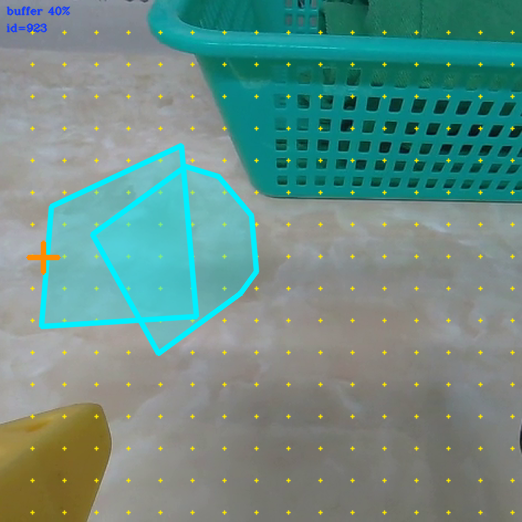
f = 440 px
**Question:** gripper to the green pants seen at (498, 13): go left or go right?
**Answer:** right

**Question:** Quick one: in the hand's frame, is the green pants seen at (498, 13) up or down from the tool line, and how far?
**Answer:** 9.1 cm up

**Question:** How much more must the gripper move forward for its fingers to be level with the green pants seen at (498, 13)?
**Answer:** 19.3 cm

